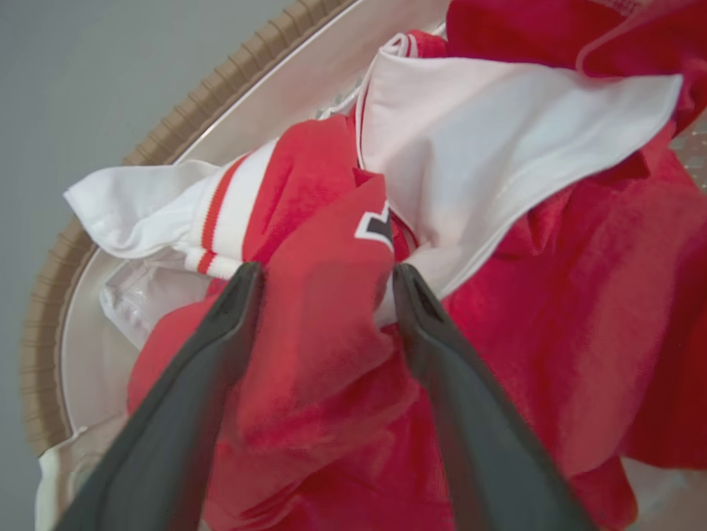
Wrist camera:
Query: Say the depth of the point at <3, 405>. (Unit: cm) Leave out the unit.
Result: 26.6
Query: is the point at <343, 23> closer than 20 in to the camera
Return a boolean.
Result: true
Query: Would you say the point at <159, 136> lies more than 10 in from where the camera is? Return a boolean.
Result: false
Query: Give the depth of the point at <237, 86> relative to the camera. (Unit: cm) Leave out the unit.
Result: 15.1
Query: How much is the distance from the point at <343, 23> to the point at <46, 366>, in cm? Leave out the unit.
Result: 19.1
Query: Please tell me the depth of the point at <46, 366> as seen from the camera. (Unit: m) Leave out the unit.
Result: 0.120
